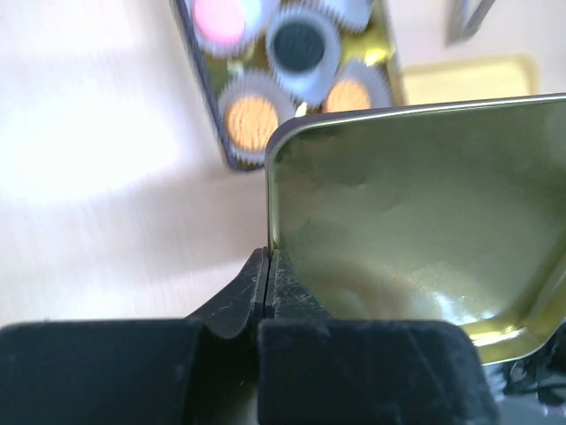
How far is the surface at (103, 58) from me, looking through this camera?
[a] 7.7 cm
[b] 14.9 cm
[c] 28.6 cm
[c] 28.6 cm
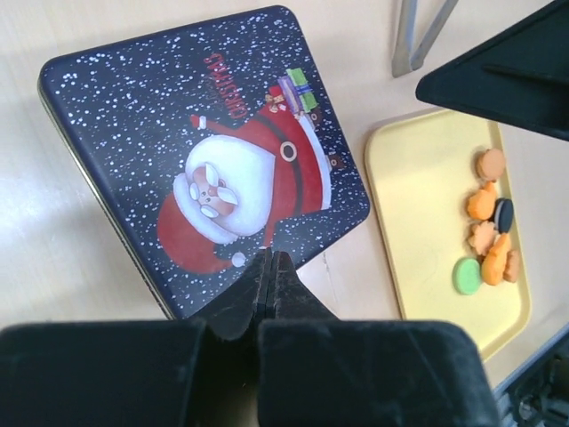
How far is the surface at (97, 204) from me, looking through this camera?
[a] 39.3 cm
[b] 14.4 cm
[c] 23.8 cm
[c] 23.8 cm
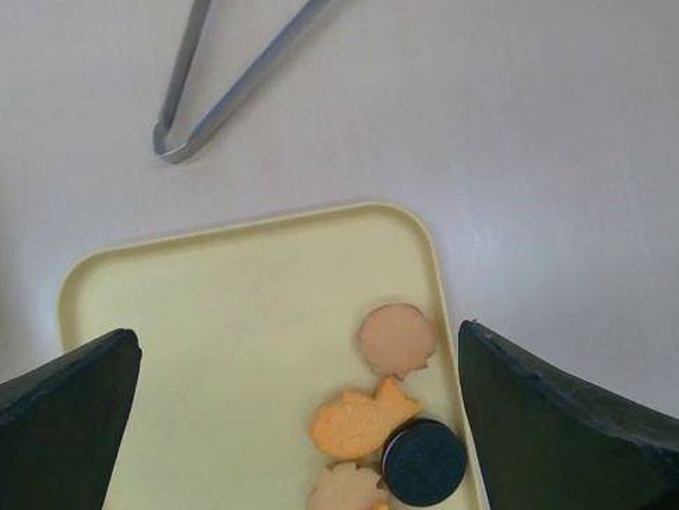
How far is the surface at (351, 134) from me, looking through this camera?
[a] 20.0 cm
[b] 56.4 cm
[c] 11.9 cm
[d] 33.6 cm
[d] 33.6 cm
